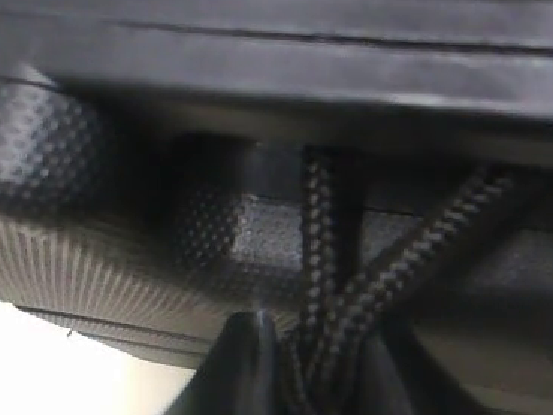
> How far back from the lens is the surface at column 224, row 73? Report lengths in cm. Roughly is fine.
~10cm
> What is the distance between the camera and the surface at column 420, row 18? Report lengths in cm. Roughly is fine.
~9cm
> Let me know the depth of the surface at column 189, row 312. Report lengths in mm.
~163mm
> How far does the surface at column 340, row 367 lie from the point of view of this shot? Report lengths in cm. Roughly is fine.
~11cm
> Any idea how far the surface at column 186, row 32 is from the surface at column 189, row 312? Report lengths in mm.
~78mm
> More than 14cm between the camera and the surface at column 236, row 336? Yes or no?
no
